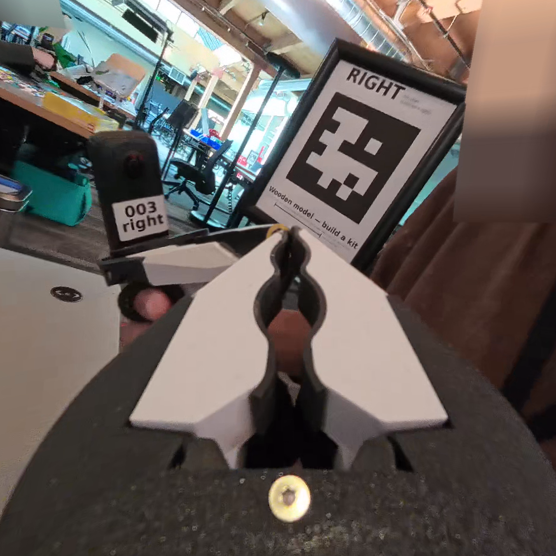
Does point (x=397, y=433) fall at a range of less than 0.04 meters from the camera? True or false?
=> False
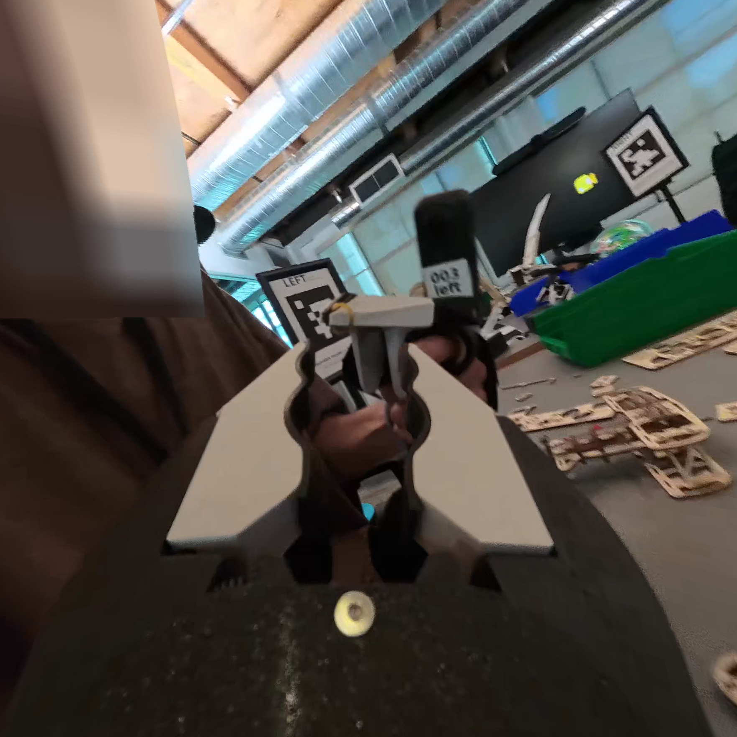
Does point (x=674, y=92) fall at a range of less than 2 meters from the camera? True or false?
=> False
